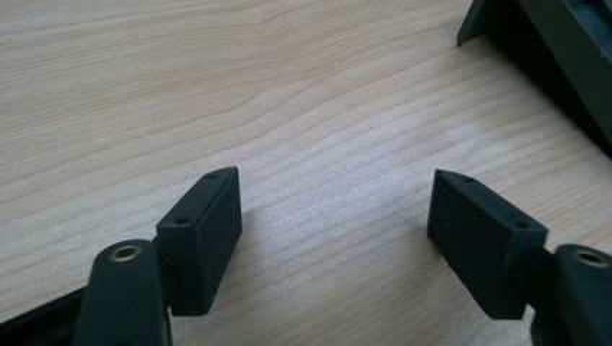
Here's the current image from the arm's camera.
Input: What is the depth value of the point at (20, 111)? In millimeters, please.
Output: 131 mm
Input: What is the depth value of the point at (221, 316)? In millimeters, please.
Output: 95 mm
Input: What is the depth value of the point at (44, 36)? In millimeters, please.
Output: 155 mm
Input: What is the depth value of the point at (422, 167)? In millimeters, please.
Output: 121 mm
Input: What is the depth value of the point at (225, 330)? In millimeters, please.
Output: 94 mm
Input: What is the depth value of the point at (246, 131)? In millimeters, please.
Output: 128 mm
